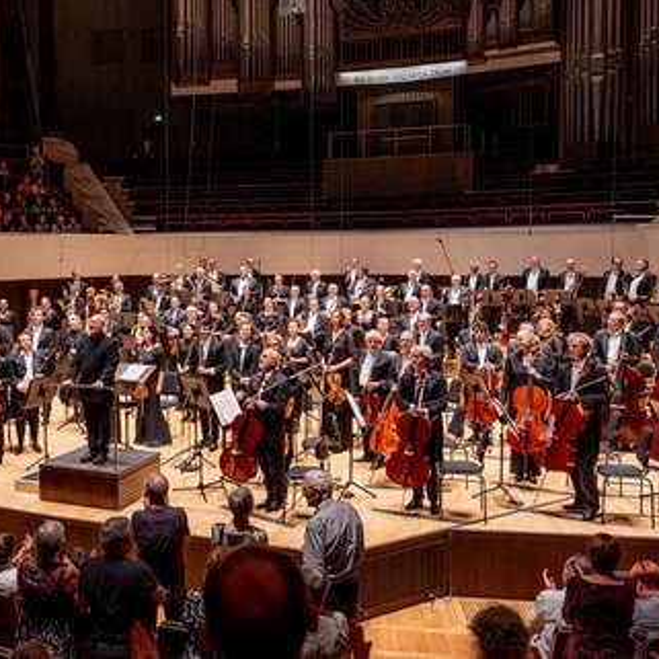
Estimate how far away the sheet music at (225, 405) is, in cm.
736.3
